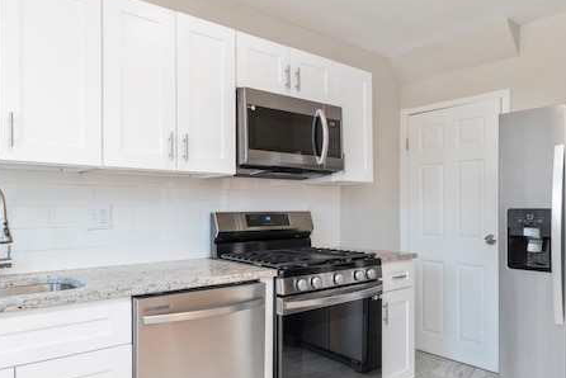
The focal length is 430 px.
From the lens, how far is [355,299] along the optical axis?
232cm

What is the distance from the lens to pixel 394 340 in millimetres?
2652

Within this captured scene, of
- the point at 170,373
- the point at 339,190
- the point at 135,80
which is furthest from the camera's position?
the point at 339,190

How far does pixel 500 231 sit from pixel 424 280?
54.2 inches

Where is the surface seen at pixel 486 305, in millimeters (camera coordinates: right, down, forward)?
(1551, 890, 3285)

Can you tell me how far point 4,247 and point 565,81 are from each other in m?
3.44

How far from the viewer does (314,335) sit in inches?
84.2

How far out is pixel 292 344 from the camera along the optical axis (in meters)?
2.05

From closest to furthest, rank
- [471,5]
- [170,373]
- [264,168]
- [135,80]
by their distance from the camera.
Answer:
1. [170,373]
2. [135,80]
3. [264,168]
4. [471,5]

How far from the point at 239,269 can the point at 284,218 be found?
36.0 inches

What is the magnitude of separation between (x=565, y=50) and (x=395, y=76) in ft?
4.15

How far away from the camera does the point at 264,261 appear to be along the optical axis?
86.3 inches

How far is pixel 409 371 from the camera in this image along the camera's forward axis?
9.11ft

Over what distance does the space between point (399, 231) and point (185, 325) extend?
257cm

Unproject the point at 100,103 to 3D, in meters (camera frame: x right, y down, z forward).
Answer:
(-0.79, -0.37, 1.87)

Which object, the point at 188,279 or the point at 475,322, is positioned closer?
the point at 188,279

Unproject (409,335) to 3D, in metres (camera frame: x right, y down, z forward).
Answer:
(0.82, 0.96, 2.77)

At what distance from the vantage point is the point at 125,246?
7.34 ft

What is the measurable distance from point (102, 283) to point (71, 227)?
1.90 feet

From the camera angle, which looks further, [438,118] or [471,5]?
[438,118]

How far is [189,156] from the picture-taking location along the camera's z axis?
2.14 metres

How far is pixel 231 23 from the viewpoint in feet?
9.07

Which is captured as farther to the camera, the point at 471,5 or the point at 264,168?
the point at 471,5
